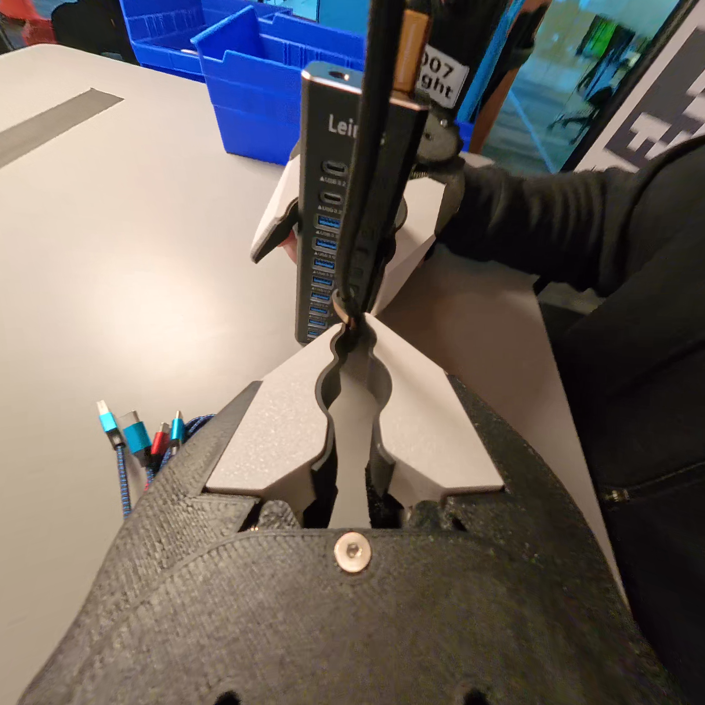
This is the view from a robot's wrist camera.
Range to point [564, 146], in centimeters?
317.1
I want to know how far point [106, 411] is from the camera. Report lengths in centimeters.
17.7
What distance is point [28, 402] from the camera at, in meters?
0.183
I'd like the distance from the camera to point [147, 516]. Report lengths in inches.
2.3
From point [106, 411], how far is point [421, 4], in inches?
9.4
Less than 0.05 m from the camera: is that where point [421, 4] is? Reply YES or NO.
NO
